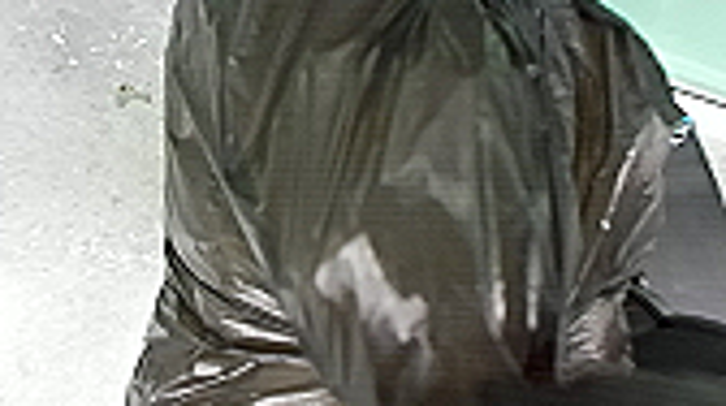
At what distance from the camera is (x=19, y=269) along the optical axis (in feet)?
1.963

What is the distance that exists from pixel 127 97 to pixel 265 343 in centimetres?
67.2

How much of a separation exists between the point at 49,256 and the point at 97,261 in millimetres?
67

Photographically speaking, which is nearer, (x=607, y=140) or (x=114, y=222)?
(x=607, y=140)

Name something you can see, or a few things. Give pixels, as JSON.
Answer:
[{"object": "black trash bag", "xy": [434, 161]}]

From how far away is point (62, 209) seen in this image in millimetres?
614

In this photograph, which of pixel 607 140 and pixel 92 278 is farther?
pixel 92 278

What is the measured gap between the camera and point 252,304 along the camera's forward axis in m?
0.139

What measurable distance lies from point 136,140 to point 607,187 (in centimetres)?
70.0

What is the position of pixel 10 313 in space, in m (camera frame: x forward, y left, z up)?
(0.595, 0.536, -0.168)

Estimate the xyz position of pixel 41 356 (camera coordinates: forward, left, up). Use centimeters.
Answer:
(60.3, 49.6, -23.7)

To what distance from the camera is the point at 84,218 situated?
24.43 inches

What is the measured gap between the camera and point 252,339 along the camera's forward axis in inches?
5.56

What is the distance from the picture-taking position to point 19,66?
62.6 cm

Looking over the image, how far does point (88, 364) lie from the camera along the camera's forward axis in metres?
0.614

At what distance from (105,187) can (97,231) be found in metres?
0.070

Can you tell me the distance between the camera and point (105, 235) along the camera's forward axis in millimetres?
626

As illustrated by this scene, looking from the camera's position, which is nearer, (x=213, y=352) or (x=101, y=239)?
(x=213, y=352)
